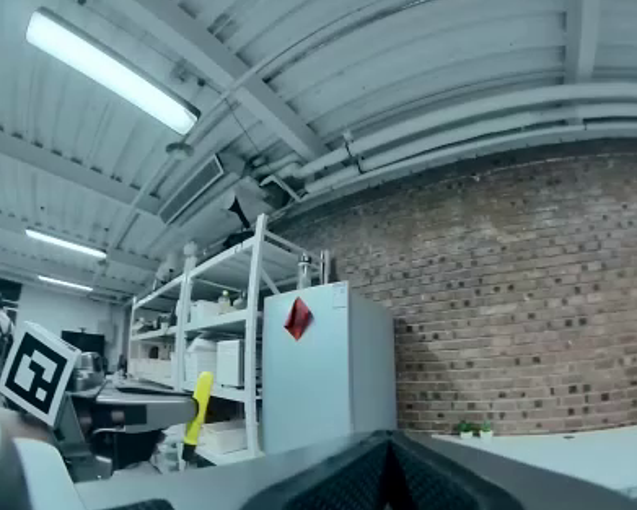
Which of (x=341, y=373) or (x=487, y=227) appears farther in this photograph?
(x=487, y=227)

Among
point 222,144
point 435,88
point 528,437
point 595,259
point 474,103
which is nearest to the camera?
point 528,437

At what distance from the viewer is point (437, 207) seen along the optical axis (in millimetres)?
1532

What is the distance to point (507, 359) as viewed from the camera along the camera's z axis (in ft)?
3.06

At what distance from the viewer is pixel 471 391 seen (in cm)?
98.3

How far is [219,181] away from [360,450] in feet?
7.88

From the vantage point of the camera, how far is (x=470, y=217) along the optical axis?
1363 mm

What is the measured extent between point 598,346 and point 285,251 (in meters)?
1.86

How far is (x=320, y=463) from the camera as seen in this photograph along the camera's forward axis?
2.56 inches

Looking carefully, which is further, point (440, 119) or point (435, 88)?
point (435, 88)

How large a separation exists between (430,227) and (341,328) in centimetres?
97.3

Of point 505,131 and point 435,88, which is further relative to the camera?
point 435,88

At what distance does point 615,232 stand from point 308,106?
2.14 m

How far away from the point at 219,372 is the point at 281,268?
79.7 cm

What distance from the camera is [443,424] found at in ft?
3.28

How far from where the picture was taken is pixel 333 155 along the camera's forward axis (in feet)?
5.59

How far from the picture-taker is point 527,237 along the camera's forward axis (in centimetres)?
109.6

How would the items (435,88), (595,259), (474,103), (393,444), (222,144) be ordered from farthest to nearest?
(222,144) > (435,88) > (474,103) > (595,259) > (393,444)

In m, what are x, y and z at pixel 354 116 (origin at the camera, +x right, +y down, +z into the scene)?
(0.222, -1.051, 1.836)

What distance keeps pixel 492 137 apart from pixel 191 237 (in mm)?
3062

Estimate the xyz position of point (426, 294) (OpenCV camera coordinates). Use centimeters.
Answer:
(63.1, 21.7, 135.9)

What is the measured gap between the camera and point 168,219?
262.2 cm

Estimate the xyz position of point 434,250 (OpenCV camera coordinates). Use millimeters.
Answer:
(704, -53, 1434)
